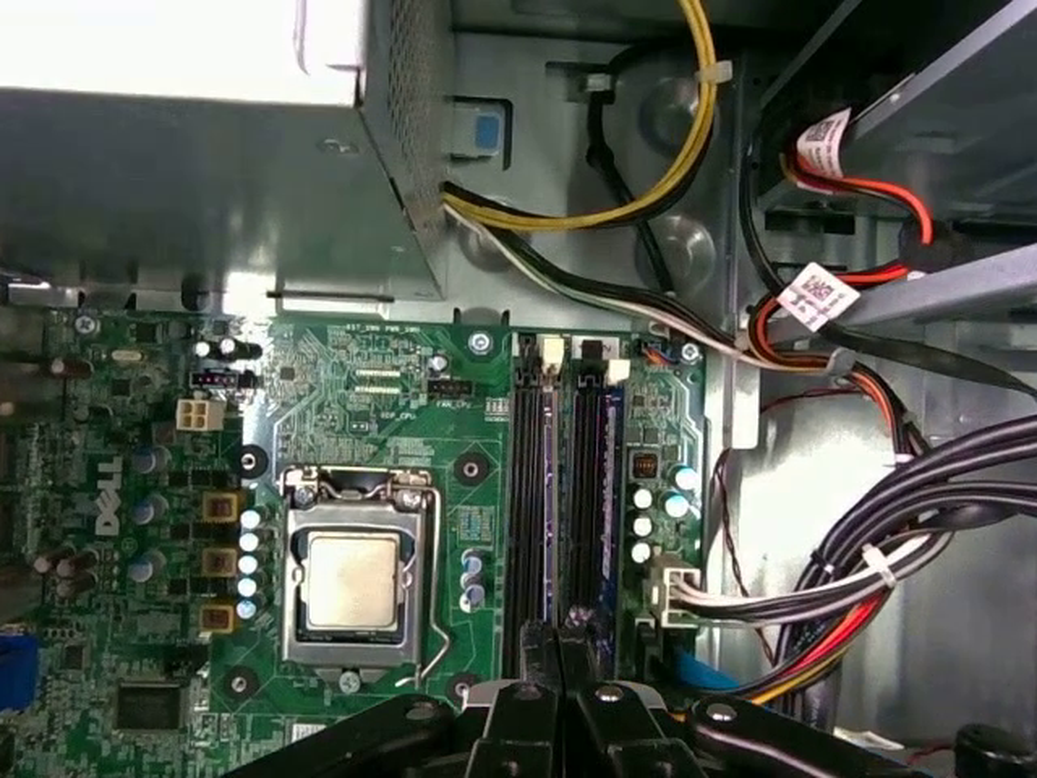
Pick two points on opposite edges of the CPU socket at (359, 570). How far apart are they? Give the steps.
Physical size ≈ 6.7 cm
Edges: (359, 670), (361, 469)
Apparent size = √((361 - 359)² + (670 - 469)²) = 201 px
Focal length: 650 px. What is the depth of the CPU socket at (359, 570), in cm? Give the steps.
Distance from the camera = focal length · physical size / apparent size = 650 · 6.7 / 201 = 21.7 cm
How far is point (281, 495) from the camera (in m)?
0.213
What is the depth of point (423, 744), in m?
0.092
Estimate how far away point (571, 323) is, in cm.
23.0
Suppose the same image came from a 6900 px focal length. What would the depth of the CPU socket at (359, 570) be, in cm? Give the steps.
Distance from the camera = focal length · physical size / apparent size = 6900 · 6.7 / 201 = 230.0 cm
